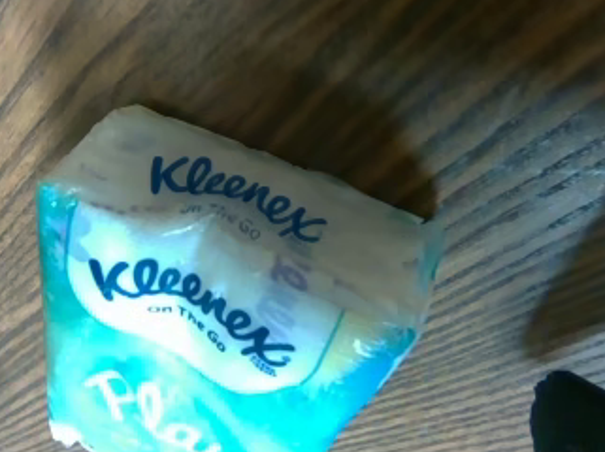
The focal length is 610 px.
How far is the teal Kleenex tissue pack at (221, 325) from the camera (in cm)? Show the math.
Actual size: about 5.0 cm
Endpoints: (41, 247), (374, 392)
Apparent size = sqrt((374 - 41)^2 + (392 - 247)^2) = 363 px
Distance from the camera = focal length * actual size / apparent size = 610 * 5.0 / 363 = 8.4 cm
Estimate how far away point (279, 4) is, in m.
0.078
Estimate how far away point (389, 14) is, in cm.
7.4
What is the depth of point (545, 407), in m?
0.092
